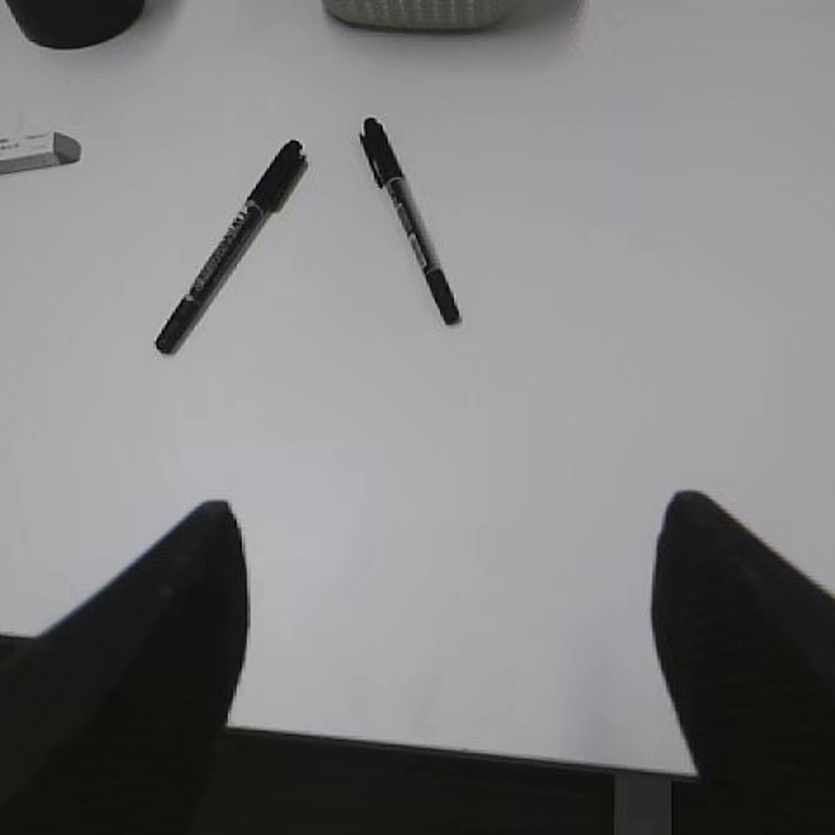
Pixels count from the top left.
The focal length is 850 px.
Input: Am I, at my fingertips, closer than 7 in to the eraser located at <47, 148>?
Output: No.
